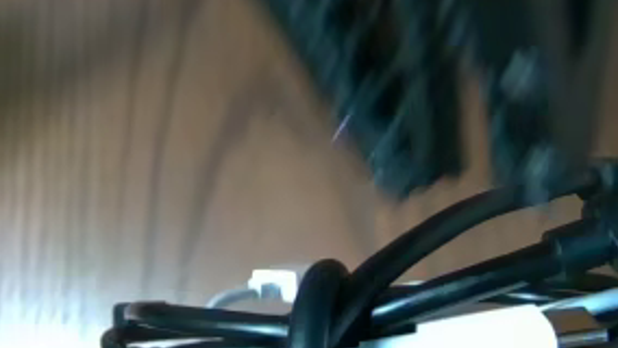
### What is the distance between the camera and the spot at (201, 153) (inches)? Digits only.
10

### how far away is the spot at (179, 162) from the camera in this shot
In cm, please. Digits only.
27

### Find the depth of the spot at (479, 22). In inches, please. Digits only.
3

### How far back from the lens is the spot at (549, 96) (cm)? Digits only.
8

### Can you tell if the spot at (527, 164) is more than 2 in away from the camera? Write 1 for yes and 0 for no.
1

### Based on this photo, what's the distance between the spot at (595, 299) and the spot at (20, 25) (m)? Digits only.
0.27

